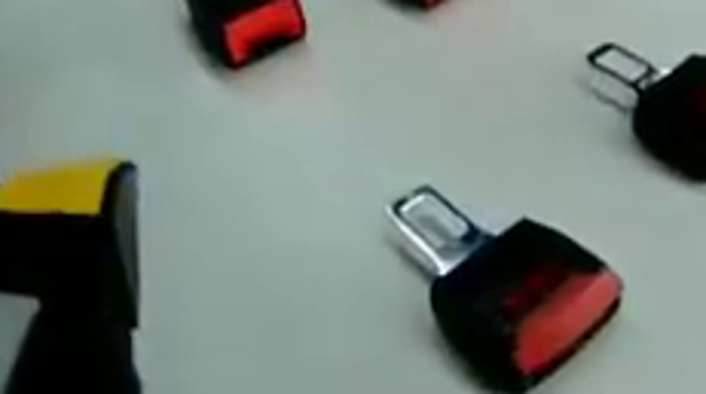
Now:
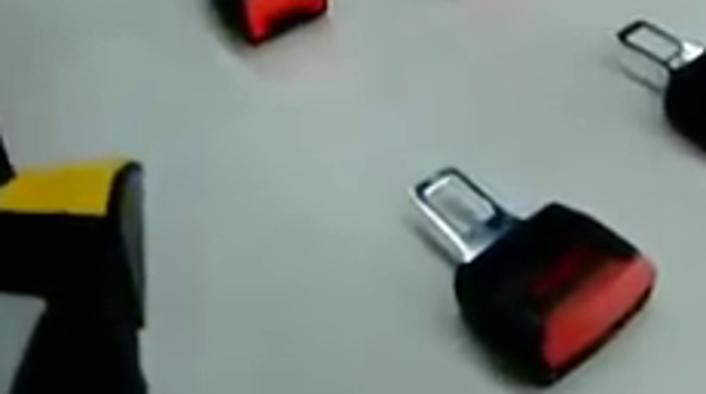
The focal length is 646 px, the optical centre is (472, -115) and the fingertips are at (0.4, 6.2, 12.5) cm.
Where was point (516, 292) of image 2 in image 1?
[489, 304]
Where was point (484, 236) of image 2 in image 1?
[458, 251]
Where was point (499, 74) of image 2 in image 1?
[473, 96]
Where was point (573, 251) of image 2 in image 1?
[543, 266]
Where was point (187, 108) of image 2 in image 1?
[169, 129]
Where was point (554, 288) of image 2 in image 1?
[525, 300]
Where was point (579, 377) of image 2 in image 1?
[551, 385]
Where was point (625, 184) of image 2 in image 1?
[594, 201]
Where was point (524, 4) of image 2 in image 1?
[496, 28]
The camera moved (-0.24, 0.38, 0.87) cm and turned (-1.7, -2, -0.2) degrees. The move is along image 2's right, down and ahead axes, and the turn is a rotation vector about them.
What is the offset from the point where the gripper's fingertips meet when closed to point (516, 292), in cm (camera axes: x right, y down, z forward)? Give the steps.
Match in image 1: (489, 304)
Lens distortion: too large to triangulate
Depth: about 16.0 cm
Right of the camera: about 1.3 cm
Down from the camera: about 11.8 cm
From the fingertips = (right, down, depth) - fingertips = (1.3, 11.8, 16.0) - (0.4, 6.2, 12.5) = (0.9, 5.6, 3.5) cm
Between the fingers? no
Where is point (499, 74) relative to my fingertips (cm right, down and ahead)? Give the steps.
Match in image 1: (473, 96)
Lens distortion: small
Corrected for the turn = (473, 96) rotated by (1.7, 2, 0.2) degrees = (495, 75)
Parallax in x = 495 - 499 = -4 px, too small to triangulate
Depth: about 28.3 cm
Right of the camera: about 1.2 cm
Down from the camera: about 8.6 cm
From the fingertips = (right, down, depth) - fingertips = (1.2, 8.6, 28.3) - (0.4, 6.2, 12.5) = (0.8, 2.4, 15.8) cm
Between the fingers? no
